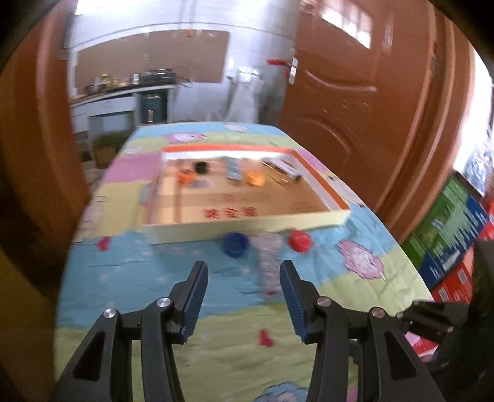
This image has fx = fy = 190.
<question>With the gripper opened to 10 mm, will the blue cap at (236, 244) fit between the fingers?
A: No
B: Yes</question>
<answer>A</answer>
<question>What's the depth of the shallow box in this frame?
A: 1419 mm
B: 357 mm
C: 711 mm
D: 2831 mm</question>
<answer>B</answer>
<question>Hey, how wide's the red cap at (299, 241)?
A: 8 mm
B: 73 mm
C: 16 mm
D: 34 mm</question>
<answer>D</answer>
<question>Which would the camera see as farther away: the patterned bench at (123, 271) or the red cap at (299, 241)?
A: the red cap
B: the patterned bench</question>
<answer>A</answer>
